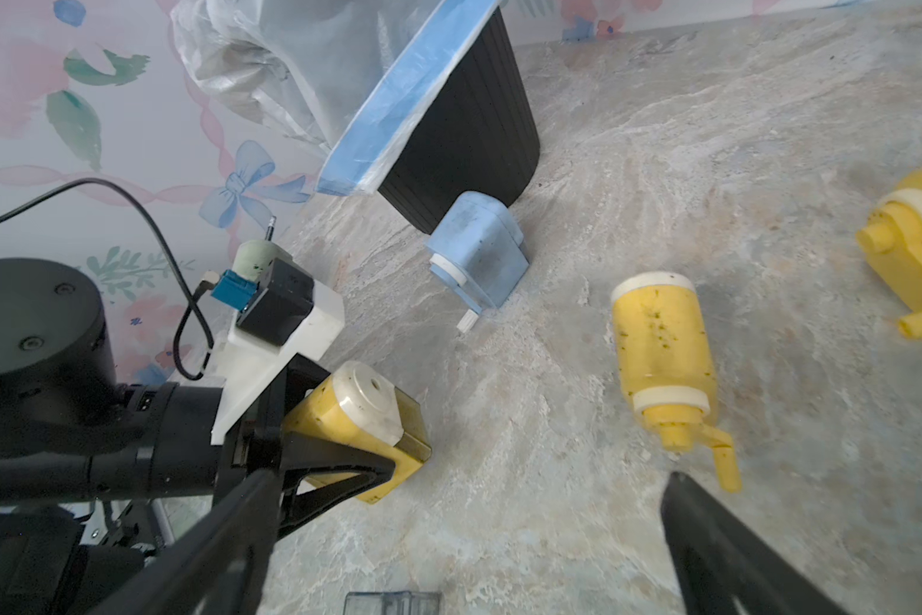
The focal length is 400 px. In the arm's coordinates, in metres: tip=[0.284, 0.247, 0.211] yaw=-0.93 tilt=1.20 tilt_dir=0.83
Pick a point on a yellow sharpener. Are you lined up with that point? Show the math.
Yellow sharpener: at (374, 396)
Where the gripper would land if lowered vertically: (625, 569)
Error right in the image ≈ -0.122 m
Error up in the image ≈ 0.079 m
Image right, in the arm's axes = (cos(yaw), sin(yaw)) = (cos(-0.93), sin(-0.93)) = (0.598, -0.802)
Image up, in the arm's axes = (-sin(yaw), cos(yaw)) = (0.802, 0.598)
Move = error right × image right + error up × image up = -0.122 × (0.598, -0.802) + 0.079 × (0.802, 0.598) = (-0.010, 0.145) m
New position = tip + move = (0.284, 0.247) + (-0.010, 0.145) = (0.274, 0.392) m
Length of the move = √((-0.010)² + 0.145²) = 0.145 m
Lined up (within 0.02 m)? 0.145 ≥ 0.02, so no
